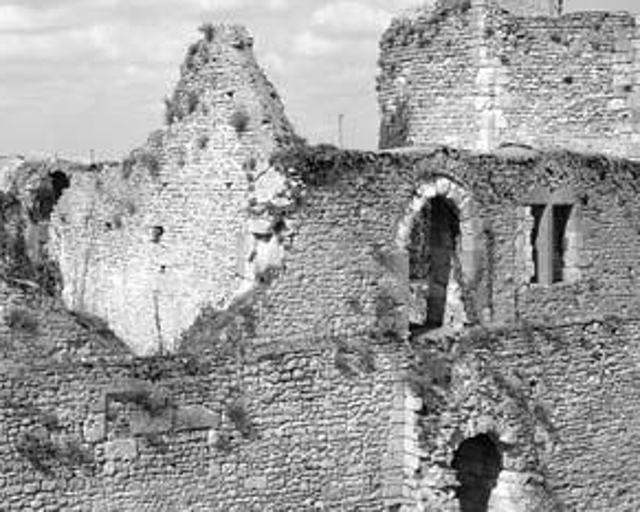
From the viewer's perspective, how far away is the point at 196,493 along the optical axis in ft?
50.1

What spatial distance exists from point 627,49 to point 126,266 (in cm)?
1058

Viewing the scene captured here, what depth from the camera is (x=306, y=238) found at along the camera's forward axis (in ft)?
59.7

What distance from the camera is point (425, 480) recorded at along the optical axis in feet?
55.3

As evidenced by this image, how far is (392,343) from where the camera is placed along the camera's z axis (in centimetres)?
1715

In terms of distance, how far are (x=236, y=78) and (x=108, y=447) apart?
265 inches

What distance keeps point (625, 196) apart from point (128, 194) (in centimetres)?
849

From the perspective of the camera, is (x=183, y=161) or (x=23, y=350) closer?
(x=23, y=350)

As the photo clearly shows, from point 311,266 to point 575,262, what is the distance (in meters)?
5.74

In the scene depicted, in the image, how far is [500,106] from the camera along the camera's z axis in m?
25.3

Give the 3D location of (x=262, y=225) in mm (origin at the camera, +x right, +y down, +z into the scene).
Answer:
(-809, -434, 18223)

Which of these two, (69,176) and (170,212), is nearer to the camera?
(170,212)

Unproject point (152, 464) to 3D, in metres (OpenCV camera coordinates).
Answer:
(-1.94, 2.44, 14.93)

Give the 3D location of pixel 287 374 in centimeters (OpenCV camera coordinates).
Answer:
(-41, 148, 1611)

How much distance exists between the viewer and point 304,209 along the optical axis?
1818 centimetres

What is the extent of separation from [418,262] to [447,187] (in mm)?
1689

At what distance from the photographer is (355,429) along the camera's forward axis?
1676cm

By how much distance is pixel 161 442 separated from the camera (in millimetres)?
14988

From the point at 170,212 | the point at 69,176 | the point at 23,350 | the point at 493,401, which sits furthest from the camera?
the point at 69,176

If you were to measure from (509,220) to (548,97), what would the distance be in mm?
5400

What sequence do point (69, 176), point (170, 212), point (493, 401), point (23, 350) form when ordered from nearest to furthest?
1. point (23, 350)
2. point (493, 401)
3. point (170, 212)
4. point (69, 176)

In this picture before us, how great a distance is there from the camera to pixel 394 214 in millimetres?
19157
